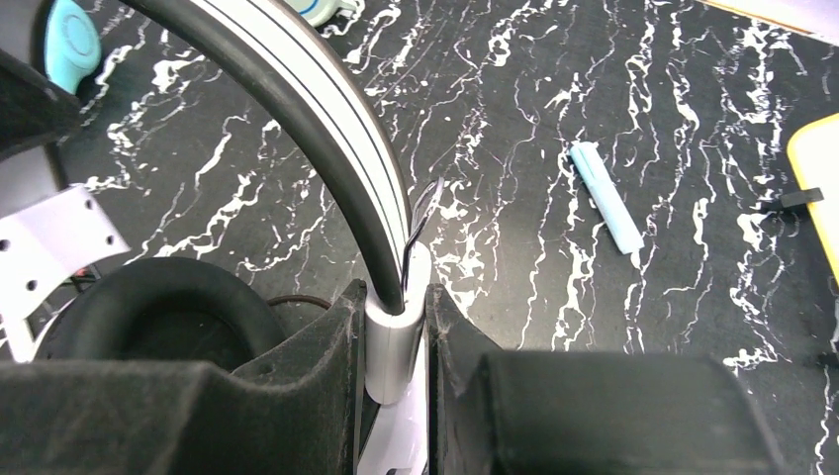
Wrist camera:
Along the gripper's pointing direction, how far is the fingertip plane from the ear cup at (202,319)? Tell me briefly. 24 mm in the pointing direction.
Is the separation between the pale blue marker at (587,158) and the tool tip below 800 mm? (yes/no) Yes.
Does aligning the hand with the ear cup at (202,319) involve moving right? (yes/no) No.
